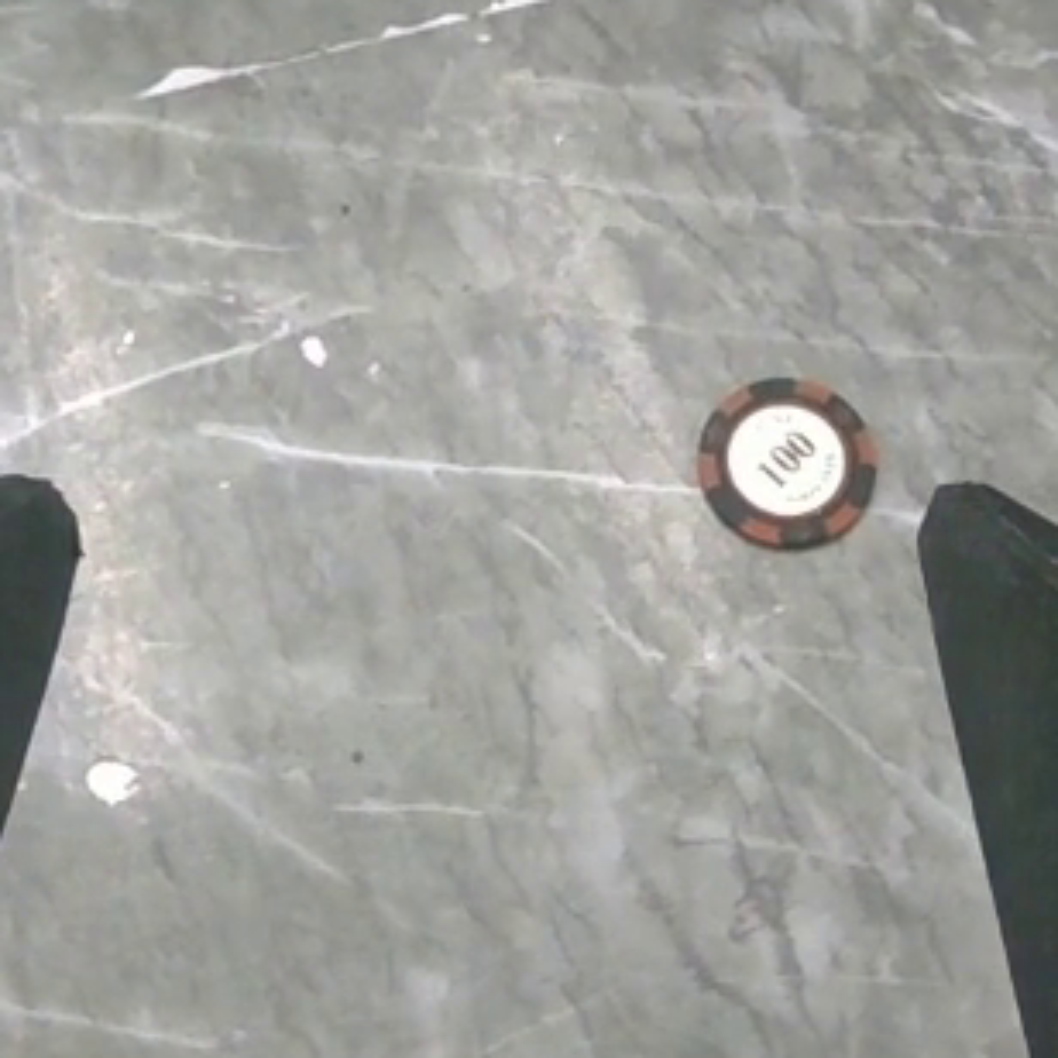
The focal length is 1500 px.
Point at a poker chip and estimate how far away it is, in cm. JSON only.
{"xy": [784, 444], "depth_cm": 34.0}
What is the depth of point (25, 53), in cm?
39.9
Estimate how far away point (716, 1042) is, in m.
0.292
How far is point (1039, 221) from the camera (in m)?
0.362
